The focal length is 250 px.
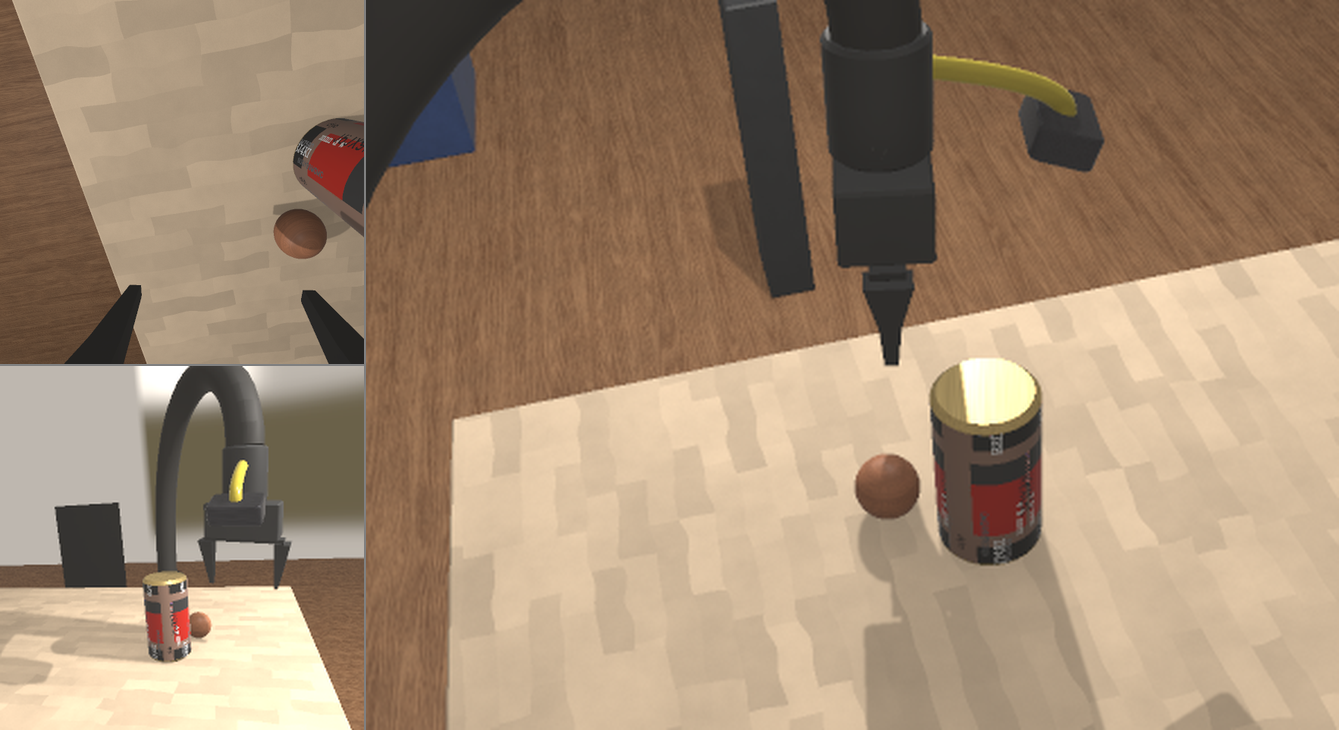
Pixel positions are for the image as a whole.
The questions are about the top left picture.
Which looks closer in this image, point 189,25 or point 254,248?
point 189,25

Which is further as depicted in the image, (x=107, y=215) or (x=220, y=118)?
(x=107, y=215)

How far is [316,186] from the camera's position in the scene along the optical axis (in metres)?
0.173

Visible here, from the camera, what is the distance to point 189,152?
0.690ft

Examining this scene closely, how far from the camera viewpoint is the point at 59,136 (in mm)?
1050

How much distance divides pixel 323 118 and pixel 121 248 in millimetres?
216

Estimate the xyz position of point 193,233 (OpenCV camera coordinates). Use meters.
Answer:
(0.012, 0.049, 0.238)

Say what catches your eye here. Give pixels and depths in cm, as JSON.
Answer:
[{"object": "ball", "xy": [300, 234], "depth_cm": 19.3}]

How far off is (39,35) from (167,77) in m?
0.094

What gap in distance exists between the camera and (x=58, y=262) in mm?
1274

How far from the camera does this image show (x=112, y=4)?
17.4 cm

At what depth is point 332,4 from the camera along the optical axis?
171mm

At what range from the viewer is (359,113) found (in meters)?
0.197

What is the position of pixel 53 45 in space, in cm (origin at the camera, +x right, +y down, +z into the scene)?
(-9.3, -9.8, 18.4)

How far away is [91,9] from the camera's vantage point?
0.176 m

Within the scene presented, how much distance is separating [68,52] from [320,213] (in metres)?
0.252

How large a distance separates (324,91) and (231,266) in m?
0.180
